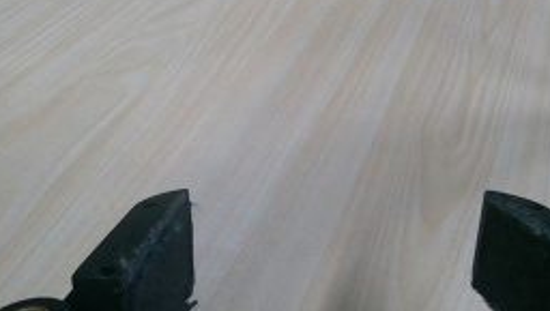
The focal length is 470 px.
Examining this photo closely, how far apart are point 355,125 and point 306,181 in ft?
0.149

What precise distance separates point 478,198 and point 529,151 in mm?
47

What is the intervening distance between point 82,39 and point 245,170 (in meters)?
0.137

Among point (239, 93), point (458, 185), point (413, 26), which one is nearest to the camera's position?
point (458, 185)

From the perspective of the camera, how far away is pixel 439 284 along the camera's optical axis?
175 millimetres

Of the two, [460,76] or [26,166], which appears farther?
[460,76]

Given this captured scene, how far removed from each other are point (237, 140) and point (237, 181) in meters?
0.025

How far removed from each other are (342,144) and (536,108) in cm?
11.3

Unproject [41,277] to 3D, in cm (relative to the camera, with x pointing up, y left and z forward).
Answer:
(-4.6, 8.7, 17.4)

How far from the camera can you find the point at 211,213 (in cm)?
19.5

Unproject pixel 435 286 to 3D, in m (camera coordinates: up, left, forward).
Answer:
(-0.051, -0.062, 0.174)

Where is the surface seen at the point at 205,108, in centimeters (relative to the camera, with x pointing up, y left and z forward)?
(2.3, 3.5, 24.0)

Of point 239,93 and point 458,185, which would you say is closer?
point 458,185

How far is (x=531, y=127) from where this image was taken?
9.37 inches

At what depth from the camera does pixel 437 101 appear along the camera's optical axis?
0.819 ft

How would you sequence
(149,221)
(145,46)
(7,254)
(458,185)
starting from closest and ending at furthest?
(149,221)
(7,254)
(458,185)
(145,46)

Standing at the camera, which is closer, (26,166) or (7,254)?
(7,254)

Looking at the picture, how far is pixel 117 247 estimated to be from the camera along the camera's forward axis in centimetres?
7.7

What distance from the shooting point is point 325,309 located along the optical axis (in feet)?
0.547

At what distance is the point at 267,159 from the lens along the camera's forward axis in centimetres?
21.7

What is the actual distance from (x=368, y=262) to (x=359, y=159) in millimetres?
55

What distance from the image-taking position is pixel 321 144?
0.737ft

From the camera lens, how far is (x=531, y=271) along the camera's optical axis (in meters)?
0.080
